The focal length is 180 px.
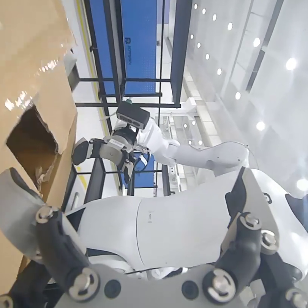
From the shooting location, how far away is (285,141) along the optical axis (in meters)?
4.080

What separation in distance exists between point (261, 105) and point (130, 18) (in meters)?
3.738

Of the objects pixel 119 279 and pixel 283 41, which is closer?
pixel 119 279

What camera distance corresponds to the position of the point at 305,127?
12.019 ft

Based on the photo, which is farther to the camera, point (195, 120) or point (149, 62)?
point (195, 120)

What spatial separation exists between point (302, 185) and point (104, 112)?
4397 mm

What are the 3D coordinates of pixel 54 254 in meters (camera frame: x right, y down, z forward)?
(-0.037, 0.037, 0.064)

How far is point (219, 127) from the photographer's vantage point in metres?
5.427

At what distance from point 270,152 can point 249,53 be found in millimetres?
2600

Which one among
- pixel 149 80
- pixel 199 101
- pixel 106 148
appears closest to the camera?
pixel 106 148

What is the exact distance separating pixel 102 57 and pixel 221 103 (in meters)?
3.926

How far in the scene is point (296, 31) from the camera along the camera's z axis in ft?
11.691

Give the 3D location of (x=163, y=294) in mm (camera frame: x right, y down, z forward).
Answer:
(3, 43, 53)

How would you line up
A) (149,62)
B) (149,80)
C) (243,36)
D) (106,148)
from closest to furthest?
(106,148) → (149,80) → (149,62) → (243,36)

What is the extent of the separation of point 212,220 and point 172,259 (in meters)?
0.153

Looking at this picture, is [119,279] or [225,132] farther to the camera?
[225,132]

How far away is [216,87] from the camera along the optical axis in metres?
5.790

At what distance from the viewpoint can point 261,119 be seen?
15.090 feet

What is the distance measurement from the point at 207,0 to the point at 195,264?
717.0cm

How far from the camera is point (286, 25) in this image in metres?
3.744

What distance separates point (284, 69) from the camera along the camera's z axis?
392.7 centimetres

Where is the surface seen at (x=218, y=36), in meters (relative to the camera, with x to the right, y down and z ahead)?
(1.918, -3.518, 5.440)

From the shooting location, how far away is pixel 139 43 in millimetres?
2728
